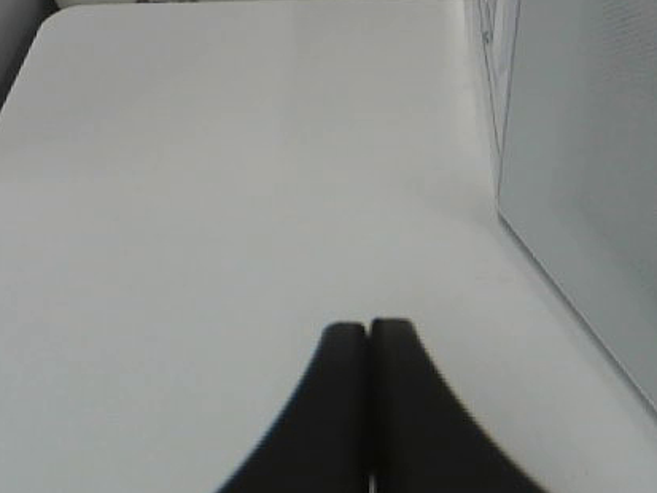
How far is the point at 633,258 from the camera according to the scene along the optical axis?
33.8cm

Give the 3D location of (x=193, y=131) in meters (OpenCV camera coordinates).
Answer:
(-0.091, -0.078, 0.532)

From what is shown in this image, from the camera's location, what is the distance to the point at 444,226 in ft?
1.51

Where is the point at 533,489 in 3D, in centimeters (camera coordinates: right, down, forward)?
(1.9, 2.3, 7.5)

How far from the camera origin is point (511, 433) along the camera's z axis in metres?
0.38

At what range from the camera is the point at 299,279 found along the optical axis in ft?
1.47

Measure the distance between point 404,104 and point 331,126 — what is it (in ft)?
0.17

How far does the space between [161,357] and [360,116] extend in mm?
207

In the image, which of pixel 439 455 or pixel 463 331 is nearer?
pixel 439 455

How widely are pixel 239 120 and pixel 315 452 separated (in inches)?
18.36

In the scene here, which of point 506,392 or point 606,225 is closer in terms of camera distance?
point 606,225

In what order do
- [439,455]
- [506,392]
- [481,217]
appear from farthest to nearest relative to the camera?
[481,217] → [506,392] → [439,455]

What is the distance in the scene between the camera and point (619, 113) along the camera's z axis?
1.007 feet

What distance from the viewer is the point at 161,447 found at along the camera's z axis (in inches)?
15.57

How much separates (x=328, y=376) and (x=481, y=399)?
307 millimetres

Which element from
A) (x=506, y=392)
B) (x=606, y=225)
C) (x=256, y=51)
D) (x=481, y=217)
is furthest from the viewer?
(x=256, y=51)

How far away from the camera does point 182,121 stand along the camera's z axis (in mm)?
539

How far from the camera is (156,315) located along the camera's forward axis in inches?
17.44

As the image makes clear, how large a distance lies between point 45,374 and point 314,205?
0.17m

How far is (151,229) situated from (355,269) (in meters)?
0.13

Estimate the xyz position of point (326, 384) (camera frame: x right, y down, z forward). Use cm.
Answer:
(0.0, 1.7, 9.8)

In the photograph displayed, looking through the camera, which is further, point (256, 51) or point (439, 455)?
point (256, 51)

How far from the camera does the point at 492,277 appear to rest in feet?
1.43
